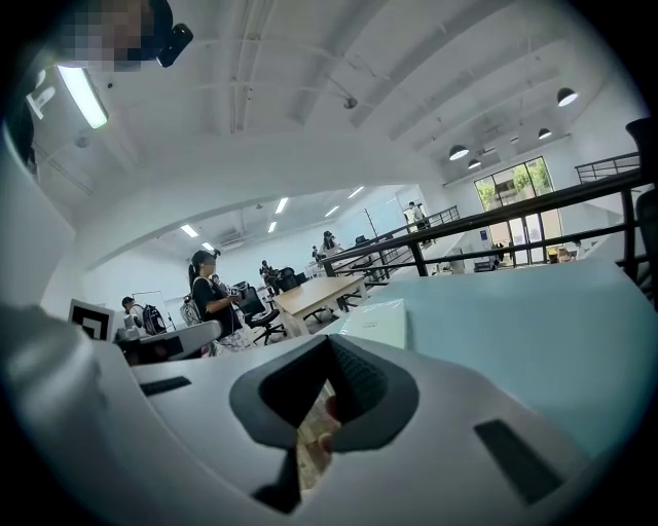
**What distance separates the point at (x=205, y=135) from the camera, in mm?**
Roughly 1578 mm from the viewpoint.

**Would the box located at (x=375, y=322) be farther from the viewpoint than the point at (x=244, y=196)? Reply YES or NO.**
NO.

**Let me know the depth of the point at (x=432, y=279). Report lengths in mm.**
I'd say 790 mm.

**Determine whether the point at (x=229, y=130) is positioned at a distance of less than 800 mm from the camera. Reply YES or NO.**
NO.

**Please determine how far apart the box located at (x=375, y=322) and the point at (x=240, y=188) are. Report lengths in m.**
Straight line: 2.286 m.

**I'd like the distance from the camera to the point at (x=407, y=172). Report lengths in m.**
Somewhere near 4.077 m.

